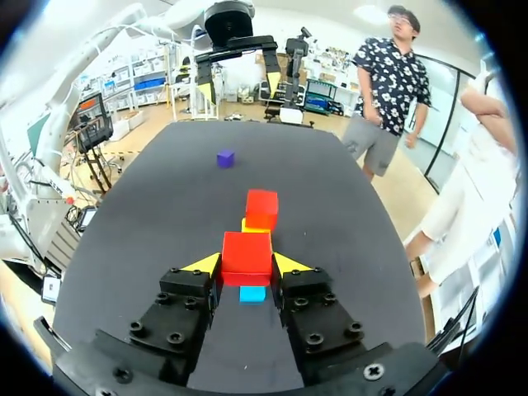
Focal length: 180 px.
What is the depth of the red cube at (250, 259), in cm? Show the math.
True size ≈ 2.8 cm
Edges: (222, 259), (271, 259)
Size in the image = 271 - 222 = 49 px
Depth = focal length × true size / size in the image = 180 × 2.8 / 49 = 10.3 cm
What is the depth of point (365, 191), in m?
0.379
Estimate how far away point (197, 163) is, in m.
0.416
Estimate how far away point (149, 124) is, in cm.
246.1
